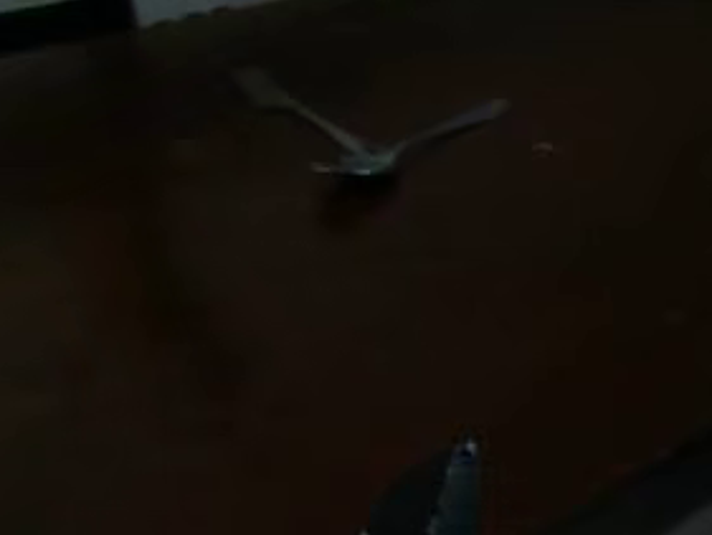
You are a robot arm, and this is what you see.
<question>What's the range from the camera to the spot at (x=165, y=523) in meters? No need to be exact.</question>
<answer>0.36 m.</answer>
<question>how far away is the spot at (x=361, y=318) from the camera in this shot
In meters, please. No need to be exact.</question>
<answer>0.47 m.</answer>
<question>Distance from camera to the spot at (x=462, y=406): does it exceed 0.8 m? Answer yes or no.</question>
<answer>No.</answer>
<question>From where this photo was taken, how far away is the spot at (x=13, y=424) in meters? No need to be exact.</question>
<answer>0.42 m.</answer>
<question>does the spot at (x=606, y=447) exceed 0.21 m in distance from the camera
Answer yes or no.</question>
<answer>Yes.</answer>
<question>What's the depth of the spot at (x=160, y=462) in this frame in meters? No need to be exact.</question>
<answer>0.39 m.</answer>
